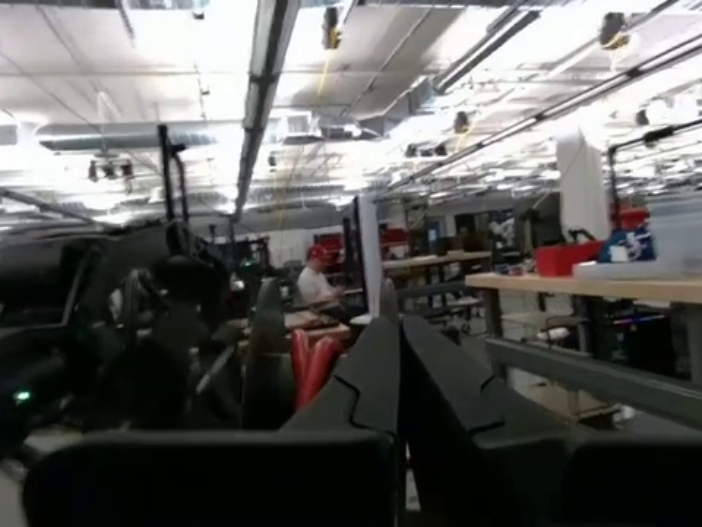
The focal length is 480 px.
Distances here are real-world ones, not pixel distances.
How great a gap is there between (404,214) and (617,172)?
7.307ft

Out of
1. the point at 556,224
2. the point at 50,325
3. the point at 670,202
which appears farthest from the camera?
the point at 556,224

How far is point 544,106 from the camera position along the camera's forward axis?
535.5 cm

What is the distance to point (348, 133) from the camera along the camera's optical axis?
17.482 feet

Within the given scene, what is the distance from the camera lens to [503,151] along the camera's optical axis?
552.3 cm

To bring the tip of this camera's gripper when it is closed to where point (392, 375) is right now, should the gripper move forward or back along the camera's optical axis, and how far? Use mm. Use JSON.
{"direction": "back", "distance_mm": 32}

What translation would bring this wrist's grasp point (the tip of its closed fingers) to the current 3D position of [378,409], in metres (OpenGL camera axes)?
(-0.006, -0.003, 0.044)

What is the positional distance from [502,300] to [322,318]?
93.8cm

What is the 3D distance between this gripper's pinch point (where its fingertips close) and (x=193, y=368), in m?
0.308

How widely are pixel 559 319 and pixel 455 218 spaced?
342.2 cm

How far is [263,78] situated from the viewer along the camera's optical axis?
3094mm

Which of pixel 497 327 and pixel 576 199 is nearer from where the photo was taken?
pixel 497 327

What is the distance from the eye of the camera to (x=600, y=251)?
1.561 metres

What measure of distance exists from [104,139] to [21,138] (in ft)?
2.423

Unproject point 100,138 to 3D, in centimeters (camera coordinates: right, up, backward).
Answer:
(-252.4, 126.0, -470.7)

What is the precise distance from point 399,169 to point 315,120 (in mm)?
1115

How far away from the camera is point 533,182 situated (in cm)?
556.1

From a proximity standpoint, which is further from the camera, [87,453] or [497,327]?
[497,327]

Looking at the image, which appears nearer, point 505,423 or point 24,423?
point 505,423

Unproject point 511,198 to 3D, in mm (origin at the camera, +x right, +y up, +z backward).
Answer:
(1867, 759, -5493)

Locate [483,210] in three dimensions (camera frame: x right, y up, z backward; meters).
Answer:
(1.525, 0.616, -5.435)

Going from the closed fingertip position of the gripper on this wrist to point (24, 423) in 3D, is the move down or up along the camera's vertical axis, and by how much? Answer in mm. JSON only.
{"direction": "down", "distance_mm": 87}

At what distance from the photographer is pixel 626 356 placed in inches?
116.56

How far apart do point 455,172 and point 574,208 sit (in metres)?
1.537

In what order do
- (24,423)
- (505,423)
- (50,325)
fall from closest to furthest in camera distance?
(505,423) → (24,423) → (50,325)

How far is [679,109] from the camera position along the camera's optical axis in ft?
15.277

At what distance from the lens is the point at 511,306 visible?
234.2 cm
